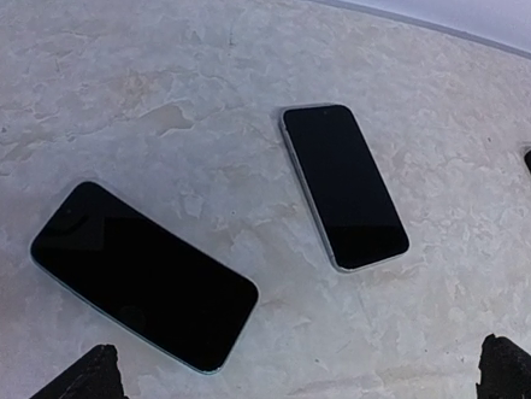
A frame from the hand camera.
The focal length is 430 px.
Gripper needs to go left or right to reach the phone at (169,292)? left
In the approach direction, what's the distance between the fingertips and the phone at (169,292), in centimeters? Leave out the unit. 13.0
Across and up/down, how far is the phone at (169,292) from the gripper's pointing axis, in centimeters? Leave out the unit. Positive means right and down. (-8.1, 10.1)
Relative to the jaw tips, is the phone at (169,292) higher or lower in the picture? higher
